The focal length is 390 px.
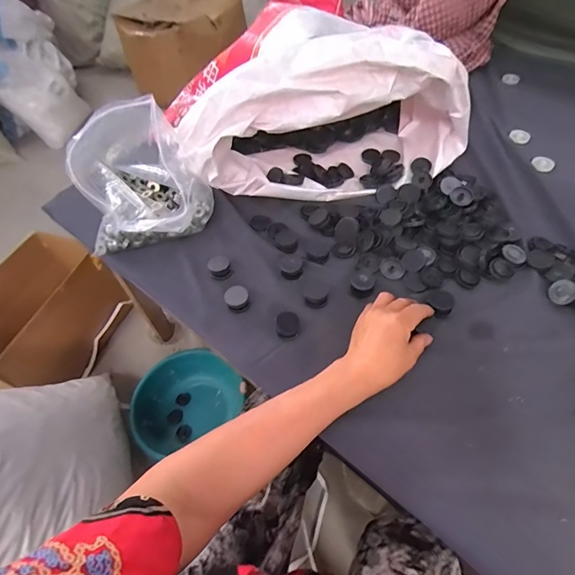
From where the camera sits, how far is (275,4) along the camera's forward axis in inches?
30.85

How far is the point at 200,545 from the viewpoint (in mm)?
343

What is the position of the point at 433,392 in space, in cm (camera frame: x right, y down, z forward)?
(16.6, 12.0, 44.1)

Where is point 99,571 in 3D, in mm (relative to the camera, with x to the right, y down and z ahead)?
(-118, 178, 244)

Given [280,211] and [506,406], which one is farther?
[280,211]

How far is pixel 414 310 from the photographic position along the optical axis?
1.456 feet

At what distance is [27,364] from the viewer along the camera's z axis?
889mm

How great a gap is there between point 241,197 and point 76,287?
20.62 inches

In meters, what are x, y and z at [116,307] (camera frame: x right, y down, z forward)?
(-0.470, 0.055, 1.068)

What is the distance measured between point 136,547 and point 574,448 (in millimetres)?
421

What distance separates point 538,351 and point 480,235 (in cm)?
18.0

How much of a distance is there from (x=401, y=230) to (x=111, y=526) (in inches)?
20.02

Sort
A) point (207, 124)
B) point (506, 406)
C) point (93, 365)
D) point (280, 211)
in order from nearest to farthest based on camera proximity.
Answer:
point (506, 406)
point (207, 124)
point (280, 211)
point (93, 365)

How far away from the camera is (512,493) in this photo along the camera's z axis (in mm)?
380

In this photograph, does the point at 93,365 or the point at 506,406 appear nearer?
the point at 506,406

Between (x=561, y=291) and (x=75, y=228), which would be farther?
(x=75, y=228)

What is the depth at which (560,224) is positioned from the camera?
1.934 ft

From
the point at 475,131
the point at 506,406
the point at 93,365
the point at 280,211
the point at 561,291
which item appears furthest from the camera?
the point at 93,365

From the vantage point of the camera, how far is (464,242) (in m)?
0.562

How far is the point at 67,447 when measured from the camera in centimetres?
66.0

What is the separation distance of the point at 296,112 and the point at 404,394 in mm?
401

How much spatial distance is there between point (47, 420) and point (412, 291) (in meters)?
0.627

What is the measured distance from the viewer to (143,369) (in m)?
1.027
